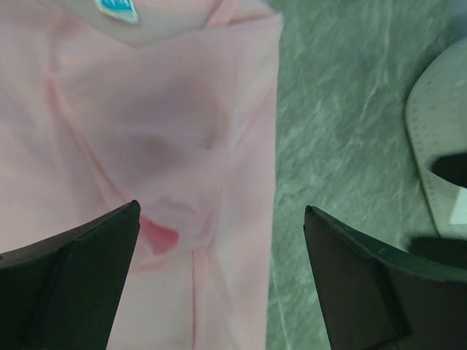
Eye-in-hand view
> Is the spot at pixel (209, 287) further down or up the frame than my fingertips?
Down.
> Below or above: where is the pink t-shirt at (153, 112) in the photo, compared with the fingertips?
Above.
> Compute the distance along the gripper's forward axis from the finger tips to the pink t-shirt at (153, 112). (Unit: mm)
92 millimeters.
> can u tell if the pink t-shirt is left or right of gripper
Left.
